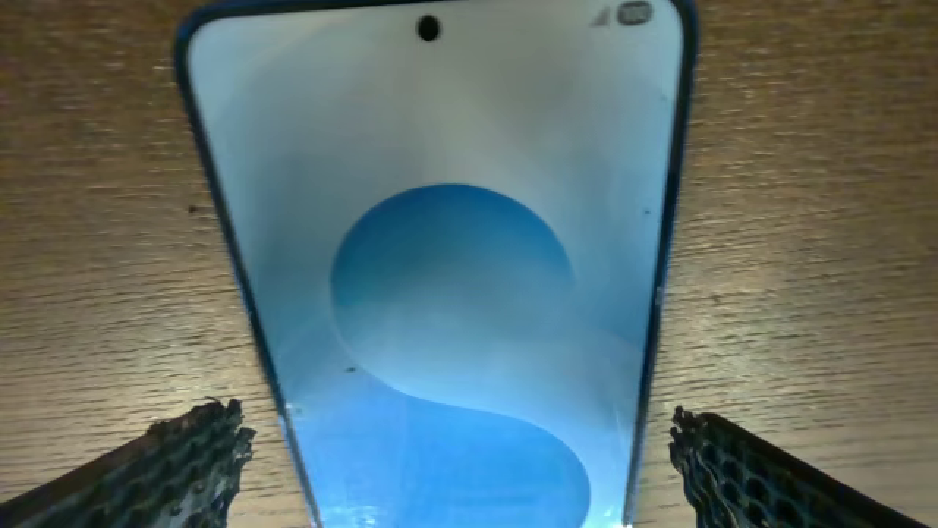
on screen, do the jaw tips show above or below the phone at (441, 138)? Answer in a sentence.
The jaw tips appear below the phone at (441, 138) in the frame.
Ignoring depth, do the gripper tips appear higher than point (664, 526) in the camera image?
Yes.
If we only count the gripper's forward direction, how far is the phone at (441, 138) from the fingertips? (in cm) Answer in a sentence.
Only counting the approach direction, the phone at (441, 138) is forward of the fingertip plane by 1.3 centimetres.
